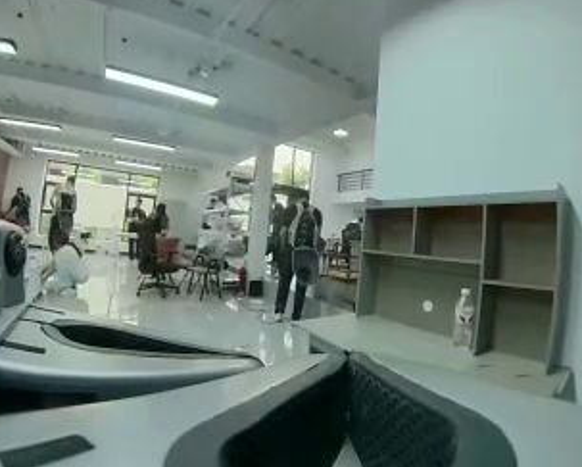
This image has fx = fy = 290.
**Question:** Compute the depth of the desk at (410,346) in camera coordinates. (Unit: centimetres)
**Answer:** 96.3

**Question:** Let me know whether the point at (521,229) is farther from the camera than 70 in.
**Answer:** no

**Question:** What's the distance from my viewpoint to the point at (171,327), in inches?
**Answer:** 116.8

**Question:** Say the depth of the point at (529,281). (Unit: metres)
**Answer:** 0.780

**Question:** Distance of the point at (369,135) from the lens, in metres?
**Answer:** 3.578

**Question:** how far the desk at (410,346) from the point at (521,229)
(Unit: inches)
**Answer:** 23.2

